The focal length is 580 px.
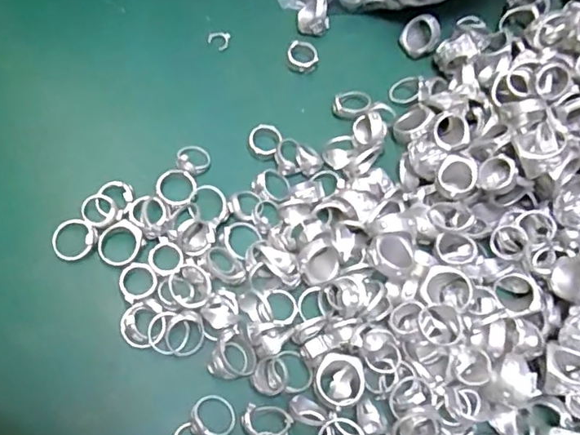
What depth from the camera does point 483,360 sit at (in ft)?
1.042

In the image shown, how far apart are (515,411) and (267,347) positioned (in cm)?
13.6

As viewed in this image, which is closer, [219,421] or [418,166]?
[219,421]

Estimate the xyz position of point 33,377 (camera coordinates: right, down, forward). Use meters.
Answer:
(-0.138, 0.086, 0.295)

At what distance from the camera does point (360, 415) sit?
30.2cm

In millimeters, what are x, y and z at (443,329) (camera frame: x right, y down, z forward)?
(83, 62, 326)

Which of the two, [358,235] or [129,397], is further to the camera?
[358,235]

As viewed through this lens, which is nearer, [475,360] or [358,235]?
[475,360]

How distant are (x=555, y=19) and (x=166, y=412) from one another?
358 millimetres

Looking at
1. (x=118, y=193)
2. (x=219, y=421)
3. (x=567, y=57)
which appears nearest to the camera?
(x=219, y=421)

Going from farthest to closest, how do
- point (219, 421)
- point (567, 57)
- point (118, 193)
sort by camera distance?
point (567, 57)
point (118, 193)
point (219, 421)

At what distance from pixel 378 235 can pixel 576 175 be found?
0.425ft

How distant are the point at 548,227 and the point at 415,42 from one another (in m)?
0.166

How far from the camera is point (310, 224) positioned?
13.45 inches

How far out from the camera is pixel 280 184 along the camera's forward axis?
0.374 m

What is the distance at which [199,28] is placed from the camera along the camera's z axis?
415 mm

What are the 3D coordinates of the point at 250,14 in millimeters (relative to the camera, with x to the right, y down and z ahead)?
(-30, -148, 433)

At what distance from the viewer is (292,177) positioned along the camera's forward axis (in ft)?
1.227

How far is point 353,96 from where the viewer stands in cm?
40.8

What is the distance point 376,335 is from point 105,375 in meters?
0.148

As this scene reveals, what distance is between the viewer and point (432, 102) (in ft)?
1.290

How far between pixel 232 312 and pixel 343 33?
235mm

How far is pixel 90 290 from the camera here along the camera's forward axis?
1.041 feet
